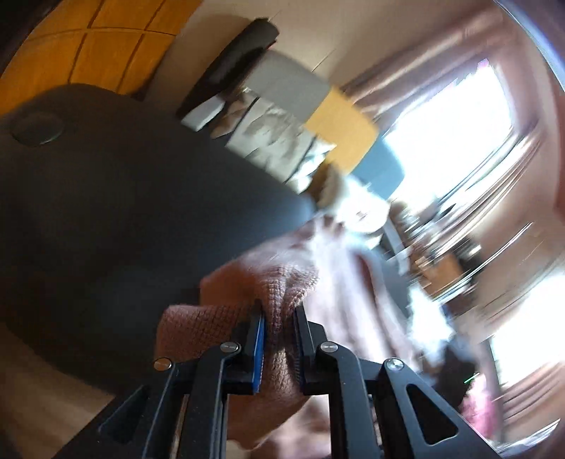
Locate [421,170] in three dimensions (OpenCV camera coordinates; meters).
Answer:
(1.216, -0.630, 1.447)

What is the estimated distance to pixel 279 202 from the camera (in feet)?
1.632

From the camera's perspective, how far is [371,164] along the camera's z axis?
109.8cm

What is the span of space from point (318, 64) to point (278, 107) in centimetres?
45.0

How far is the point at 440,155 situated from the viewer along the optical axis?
132.7cm

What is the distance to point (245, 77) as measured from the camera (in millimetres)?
755

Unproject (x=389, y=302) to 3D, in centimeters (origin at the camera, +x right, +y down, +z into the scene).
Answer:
(34.4, 17.6, 58.6)

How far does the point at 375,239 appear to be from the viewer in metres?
1.204

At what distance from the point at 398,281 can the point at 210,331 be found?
83.5 centimetres

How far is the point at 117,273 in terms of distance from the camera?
0.627ft

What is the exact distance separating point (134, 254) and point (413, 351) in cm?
71.7

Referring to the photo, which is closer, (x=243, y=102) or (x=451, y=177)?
(x=243, y=102)

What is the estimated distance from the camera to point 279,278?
0.391ft

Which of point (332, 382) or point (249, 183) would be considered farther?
point (249, 183)

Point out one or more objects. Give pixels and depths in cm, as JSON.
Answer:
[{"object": "dark tabletop", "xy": [123, 211], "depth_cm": 23.5}]

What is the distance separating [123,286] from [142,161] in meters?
0.231

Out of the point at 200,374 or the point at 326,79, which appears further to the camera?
the point at 326,79

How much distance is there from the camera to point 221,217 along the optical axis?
35.1 cm
